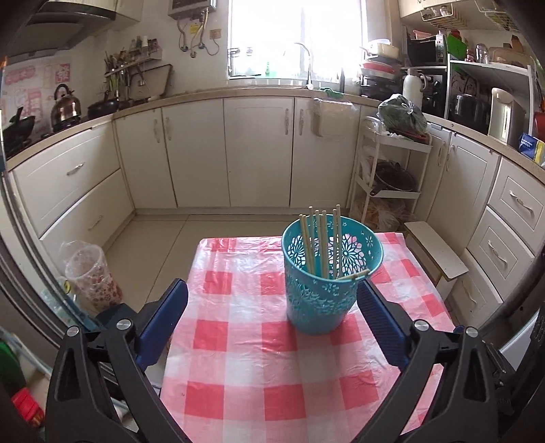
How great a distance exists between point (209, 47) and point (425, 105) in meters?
1.568

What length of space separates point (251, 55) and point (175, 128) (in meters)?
0.878

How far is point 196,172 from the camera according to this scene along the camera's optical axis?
1169mm

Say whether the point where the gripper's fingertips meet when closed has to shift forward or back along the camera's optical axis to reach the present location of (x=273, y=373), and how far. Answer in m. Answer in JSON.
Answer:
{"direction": "forward", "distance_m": 0.113}

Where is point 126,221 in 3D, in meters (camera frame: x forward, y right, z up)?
(1.217, -1.010, 0.001)

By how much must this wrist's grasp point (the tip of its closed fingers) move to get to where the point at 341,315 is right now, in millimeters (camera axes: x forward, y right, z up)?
(128, 98, -95)

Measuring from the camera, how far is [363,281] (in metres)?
0.105

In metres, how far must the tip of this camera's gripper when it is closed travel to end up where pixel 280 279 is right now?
0.278

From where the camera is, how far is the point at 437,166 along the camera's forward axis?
2.620ft

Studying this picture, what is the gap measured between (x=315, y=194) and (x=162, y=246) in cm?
96.3

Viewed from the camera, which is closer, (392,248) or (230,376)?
(230,376)

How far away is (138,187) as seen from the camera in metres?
1.203

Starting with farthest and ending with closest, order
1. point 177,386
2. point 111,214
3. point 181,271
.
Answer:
1. point 111,214
2. point 181,271
3. point 177,386

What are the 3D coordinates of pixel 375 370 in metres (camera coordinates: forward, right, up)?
(0.231, 0.160, -0.229)

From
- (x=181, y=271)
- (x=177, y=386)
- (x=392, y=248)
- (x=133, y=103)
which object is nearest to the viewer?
(x=177, y=386)

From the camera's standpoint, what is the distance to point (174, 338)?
0.898 ft

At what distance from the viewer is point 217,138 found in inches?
41.57

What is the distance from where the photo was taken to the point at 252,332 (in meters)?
0.302

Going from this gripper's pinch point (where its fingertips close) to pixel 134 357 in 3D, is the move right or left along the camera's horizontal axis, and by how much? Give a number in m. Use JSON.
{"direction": "left", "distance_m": 0.048}

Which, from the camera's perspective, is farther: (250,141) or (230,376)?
(250,141)

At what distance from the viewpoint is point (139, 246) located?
1.076 metres

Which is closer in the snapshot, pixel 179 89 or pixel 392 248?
pixel 392 248

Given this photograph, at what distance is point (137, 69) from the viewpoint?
1.059 metres

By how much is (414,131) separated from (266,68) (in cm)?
116.7

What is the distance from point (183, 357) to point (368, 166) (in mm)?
1102

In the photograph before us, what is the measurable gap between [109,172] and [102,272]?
2.292ft

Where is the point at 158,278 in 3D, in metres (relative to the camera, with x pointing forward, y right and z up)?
(0.902, -0.557, -0.282)
